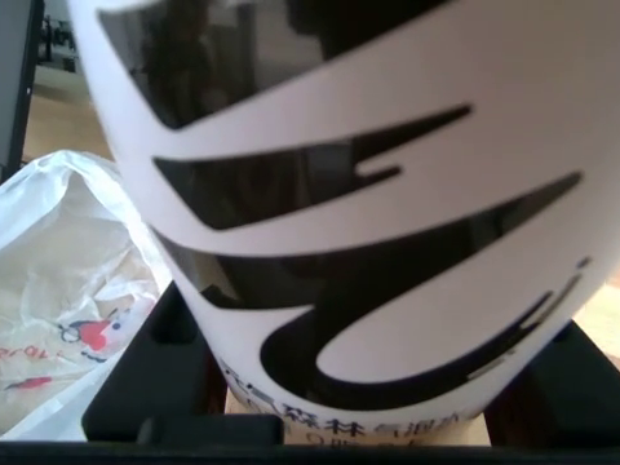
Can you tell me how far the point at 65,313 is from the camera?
35.6 centimetres

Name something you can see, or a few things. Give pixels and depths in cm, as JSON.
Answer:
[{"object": "bottle", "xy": [381, 206], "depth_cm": 4.3}, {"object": "bag", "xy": [20, 297], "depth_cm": 36.4}]

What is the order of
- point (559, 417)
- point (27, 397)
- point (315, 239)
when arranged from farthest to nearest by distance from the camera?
point (27, 397)
point (559, 417)
point (315, 239)

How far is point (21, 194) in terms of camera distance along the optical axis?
34.8cm

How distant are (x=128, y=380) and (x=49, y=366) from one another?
312mm

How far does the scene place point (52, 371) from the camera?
32.3 cm

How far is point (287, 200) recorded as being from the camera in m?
0.045

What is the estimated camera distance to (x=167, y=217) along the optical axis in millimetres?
54

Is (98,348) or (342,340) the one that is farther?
(98,348)

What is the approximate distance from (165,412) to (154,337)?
0.019 m

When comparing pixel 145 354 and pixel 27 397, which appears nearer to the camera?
pixel 145 354

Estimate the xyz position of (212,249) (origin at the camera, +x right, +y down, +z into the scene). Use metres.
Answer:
(-0.012, 0.002, 0.052)

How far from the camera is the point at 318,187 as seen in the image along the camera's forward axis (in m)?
0.043

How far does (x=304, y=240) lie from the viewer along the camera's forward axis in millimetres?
47

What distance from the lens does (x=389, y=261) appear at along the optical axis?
0.155ft

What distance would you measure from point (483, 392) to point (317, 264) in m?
0.041

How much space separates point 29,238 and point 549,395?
0.411 metres

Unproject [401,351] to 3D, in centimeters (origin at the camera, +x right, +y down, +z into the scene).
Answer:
(1.2, 1.6, 5.7)
